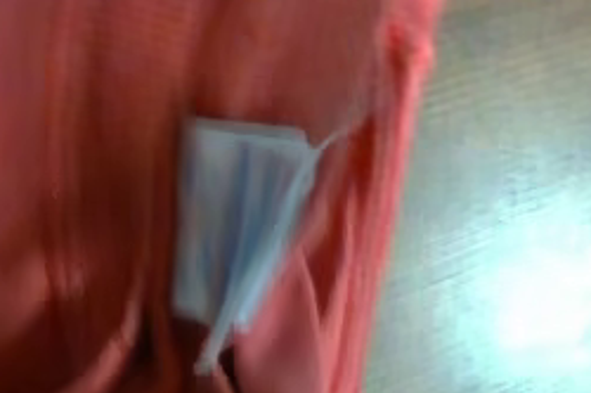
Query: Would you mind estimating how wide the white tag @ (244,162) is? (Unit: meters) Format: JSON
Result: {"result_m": 0.02}
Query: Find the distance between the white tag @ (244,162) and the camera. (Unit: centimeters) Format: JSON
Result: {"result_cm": 15}
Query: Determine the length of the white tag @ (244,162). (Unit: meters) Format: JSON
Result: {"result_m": 0.05}
